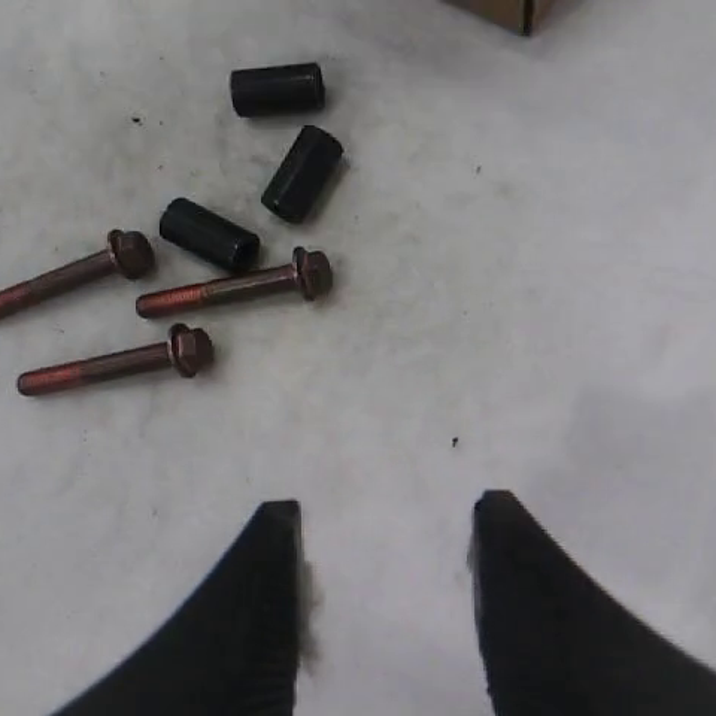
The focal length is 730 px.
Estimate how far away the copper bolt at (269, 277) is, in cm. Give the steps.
Actual size ~ 6.1 cm
Endpoints: (173, 288), (332, 271)
Size in the image = sqrt((332 - 173)**2 + (288 - 271)**2) = 160 px
Depth = focal length * actual size / size in the image = 730 * 6.1 / 160 = 27.8 cm
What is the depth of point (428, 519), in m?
0.251
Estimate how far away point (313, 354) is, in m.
0.271
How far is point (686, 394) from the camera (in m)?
0.250
